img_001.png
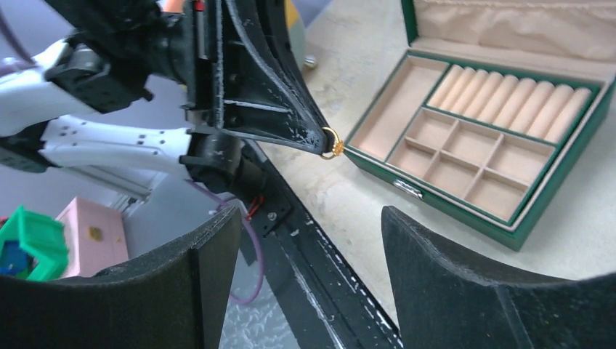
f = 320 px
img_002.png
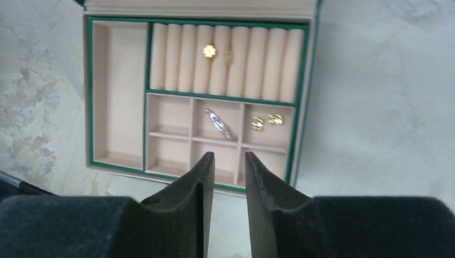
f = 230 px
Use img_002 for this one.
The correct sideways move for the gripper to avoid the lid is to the left.
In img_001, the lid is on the right.
